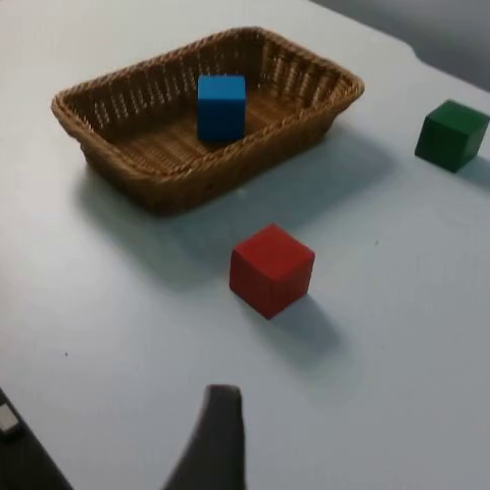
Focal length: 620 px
### Answer true or false: the basket at (131,116) would be the shorter one if set beside the green cube at (453,130).
false

### Which way would a fan aimed from the blue cube at (222,92) at the green cube at (453,130) push the air, left or right as seen by the camera?
right

### Viewing this photo upside down, on which side of the green cube at (453,130) does the blue cube at (222,92) appear: left or right?
right

### Would a photo of the green cube at (453,130) taken from the same distance as one of the basket at (131,116) show it larger?
no

